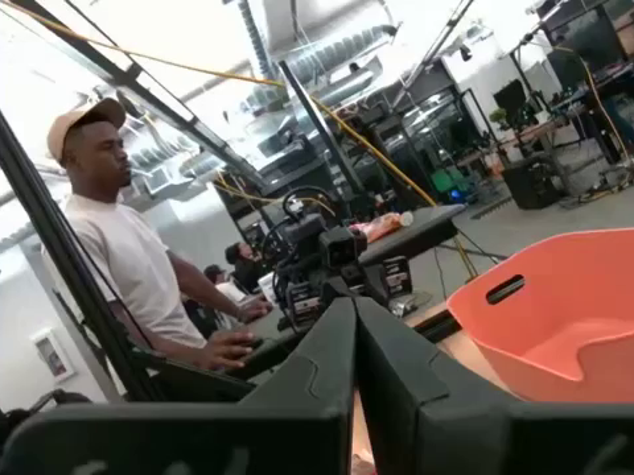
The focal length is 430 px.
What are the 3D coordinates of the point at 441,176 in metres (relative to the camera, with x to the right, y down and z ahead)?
(1.425, -0.700, 4.883)

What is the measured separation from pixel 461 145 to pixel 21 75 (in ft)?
13.727

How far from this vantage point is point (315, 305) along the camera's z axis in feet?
1.923

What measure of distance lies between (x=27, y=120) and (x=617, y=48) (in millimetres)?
4921

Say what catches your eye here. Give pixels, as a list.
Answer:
- person [128, 265]

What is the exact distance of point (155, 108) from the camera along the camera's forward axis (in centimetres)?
280.0

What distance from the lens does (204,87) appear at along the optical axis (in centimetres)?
398.1

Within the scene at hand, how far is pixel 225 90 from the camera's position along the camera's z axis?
4253mm

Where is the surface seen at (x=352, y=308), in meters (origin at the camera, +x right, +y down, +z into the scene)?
(0.008, 0.016, 0.098)

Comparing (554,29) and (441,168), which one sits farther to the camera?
(441,168)

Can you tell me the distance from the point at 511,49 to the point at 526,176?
4.994ft

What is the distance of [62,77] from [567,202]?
4278mm

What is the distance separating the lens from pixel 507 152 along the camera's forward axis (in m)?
4.498

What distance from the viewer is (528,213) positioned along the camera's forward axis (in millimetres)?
4244

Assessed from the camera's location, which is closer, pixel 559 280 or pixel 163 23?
pixel 559 280

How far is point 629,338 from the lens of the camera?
300mm

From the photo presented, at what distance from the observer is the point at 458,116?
16.011ft

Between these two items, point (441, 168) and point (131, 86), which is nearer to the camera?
point (131, 86)
